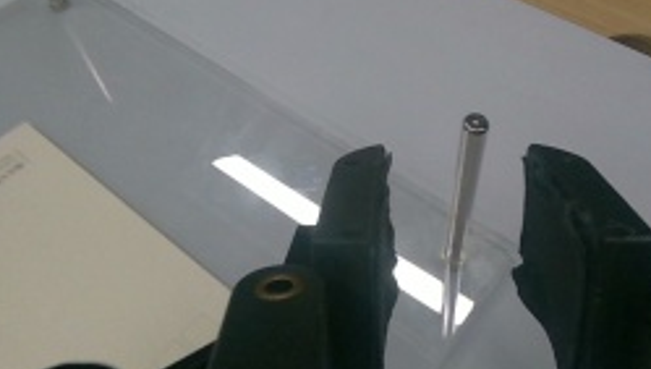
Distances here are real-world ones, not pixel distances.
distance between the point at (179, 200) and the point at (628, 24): 22.8 cm
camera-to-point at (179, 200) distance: 20.7 cm
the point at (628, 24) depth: 26.6 cm
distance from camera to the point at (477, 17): 24.9 cm
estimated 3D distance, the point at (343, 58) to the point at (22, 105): 12.8 cm
